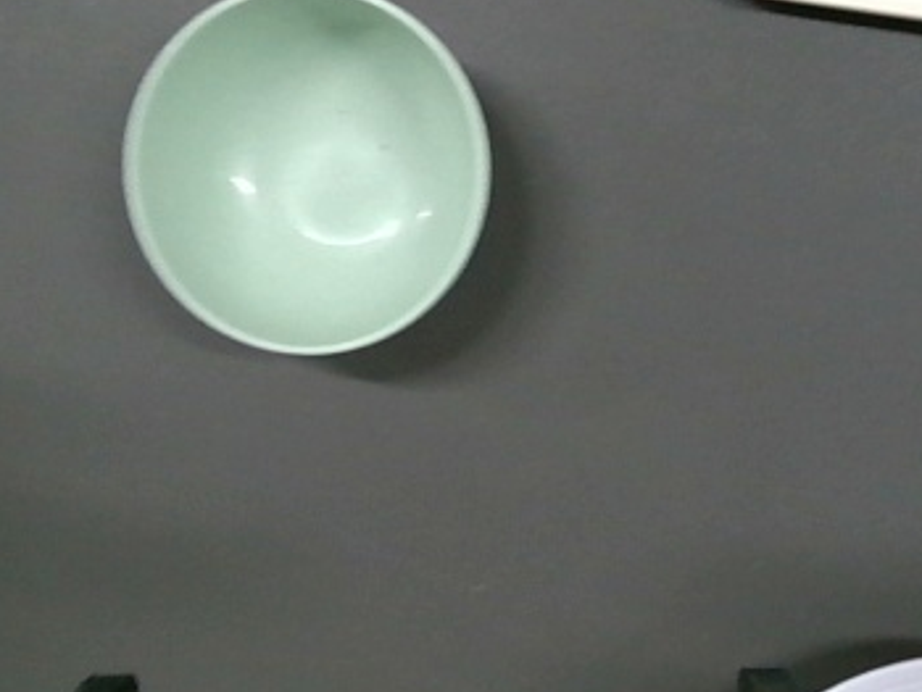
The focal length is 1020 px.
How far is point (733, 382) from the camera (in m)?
0.418
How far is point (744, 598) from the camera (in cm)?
42.7
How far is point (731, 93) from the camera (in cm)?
40.6
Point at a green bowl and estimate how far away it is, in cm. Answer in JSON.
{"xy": [304, 130], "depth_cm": 41.6}
